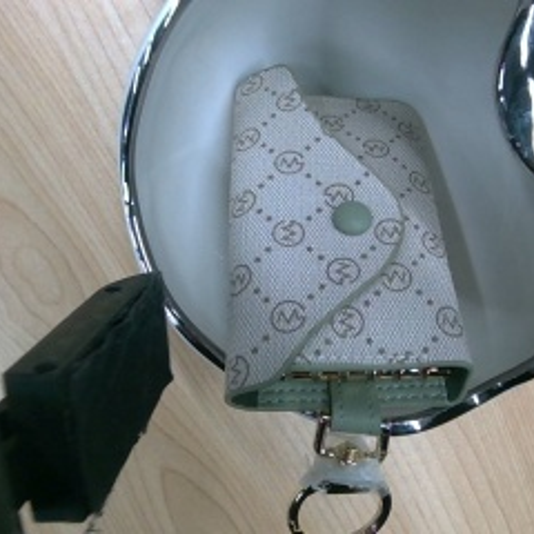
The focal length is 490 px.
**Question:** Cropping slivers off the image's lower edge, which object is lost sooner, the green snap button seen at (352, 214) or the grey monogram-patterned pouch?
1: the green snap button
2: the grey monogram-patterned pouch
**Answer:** 2

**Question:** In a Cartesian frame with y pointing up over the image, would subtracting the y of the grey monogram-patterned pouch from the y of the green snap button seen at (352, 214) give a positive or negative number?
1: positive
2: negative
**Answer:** 1

